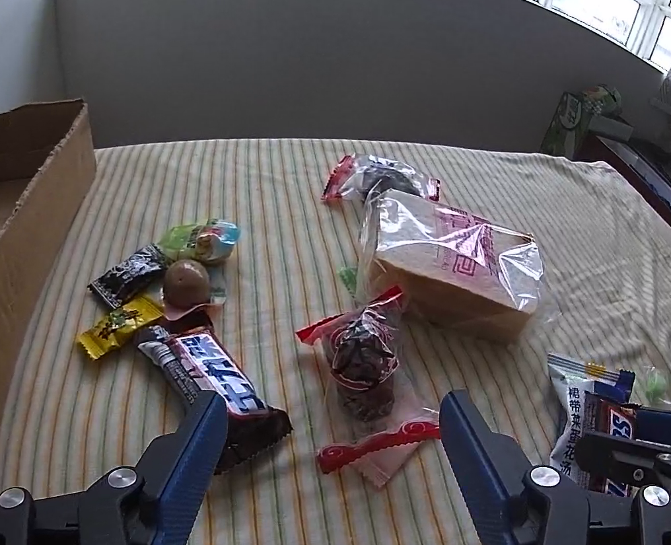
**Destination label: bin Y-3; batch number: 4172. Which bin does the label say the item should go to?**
The label says the item should go to bin Y-3.

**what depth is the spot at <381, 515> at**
14.5 centimetres

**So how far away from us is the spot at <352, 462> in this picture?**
15.9 centimetres

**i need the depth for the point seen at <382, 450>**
16.3 centimetres

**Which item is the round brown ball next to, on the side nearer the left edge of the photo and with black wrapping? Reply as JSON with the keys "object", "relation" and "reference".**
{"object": "round brown ball", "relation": "next to", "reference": "small black wrapped packet"}

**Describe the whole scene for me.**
Several wrapped snacks and sweets are spread over a covered surface, with a cardboard box at the left edge and a bread-like block in clear wrapping towards the right. Dark gripper fingers reach in from the bottom of the photo. Behind everything is a plain grey wall, with part of a window at the top right.

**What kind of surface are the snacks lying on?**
They are lying on a light-coloured cloth with thin vertical stripes.

